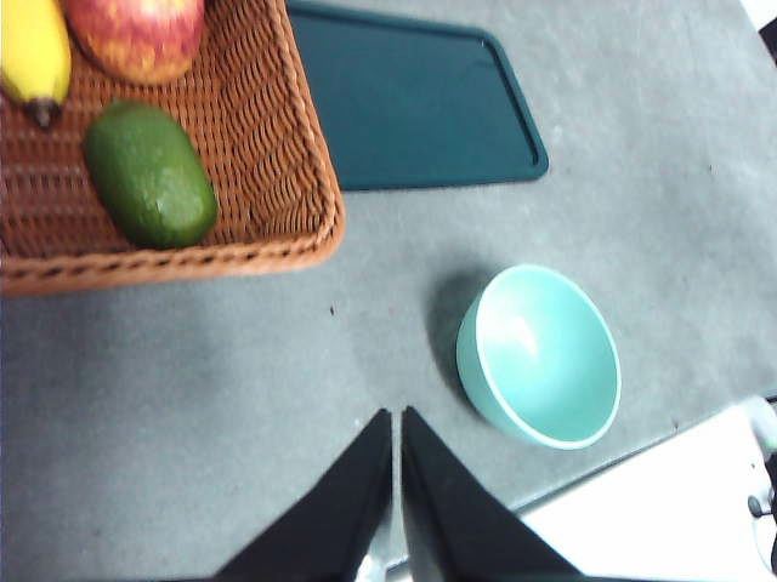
Input: Would swinging the camera right bring the yellow banana @ (30, 55) closer to the middle of the image?
Output: no
Input: To separate the yellow banana @ (30, 55) from the gripper, is it good advice to move the yellow banana @ (30, 55) toward the camera image's right?
Output: no
Input: Splitting the photo into two halves along a vertical line through the gripper, is the red-and-yellow apple @ (137, 34) found in the right or left part?
Output: left
